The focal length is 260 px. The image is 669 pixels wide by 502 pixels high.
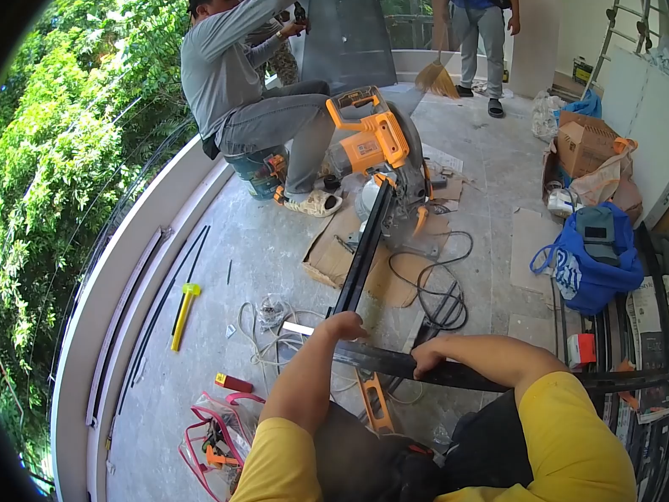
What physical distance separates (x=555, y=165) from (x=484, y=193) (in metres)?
0.433

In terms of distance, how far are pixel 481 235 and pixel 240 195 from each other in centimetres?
119.7

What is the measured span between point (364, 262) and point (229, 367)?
23.09 inches

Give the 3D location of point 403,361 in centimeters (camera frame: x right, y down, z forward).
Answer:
(16.4, 27.1, 57.7)

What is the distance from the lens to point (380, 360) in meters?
0.591

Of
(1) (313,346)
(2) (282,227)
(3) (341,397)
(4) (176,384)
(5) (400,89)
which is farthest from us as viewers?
(5) (400,89)

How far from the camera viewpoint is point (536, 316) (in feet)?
2.051

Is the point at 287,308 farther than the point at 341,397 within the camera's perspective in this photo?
Yes

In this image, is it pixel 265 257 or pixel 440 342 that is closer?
pixel 440 342

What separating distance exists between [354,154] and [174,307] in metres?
0.979

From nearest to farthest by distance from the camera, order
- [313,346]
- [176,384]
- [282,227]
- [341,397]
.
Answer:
[313,346], [341,397], [176,384], [282,227]

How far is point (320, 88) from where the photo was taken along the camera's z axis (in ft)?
3.465

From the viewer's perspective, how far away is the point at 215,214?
130.9cm

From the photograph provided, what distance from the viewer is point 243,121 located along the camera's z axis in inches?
32.55

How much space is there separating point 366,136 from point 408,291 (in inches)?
19.47

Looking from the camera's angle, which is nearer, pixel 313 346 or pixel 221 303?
pixel 313 346

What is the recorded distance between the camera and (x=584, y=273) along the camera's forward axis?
517 mm

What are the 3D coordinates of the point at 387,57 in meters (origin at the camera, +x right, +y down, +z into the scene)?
(0.402, -1.650, 1.727)

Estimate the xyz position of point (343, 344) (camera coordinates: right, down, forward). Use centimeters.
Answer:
(2.1, 24.7, 65.9)

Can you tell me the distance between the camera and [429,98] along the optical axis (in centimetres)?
158.1

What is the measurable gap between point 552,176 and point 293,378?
4.329 ft

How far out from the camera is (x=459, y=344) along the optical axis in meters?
0.418

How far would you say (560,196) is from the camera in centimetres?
69.8
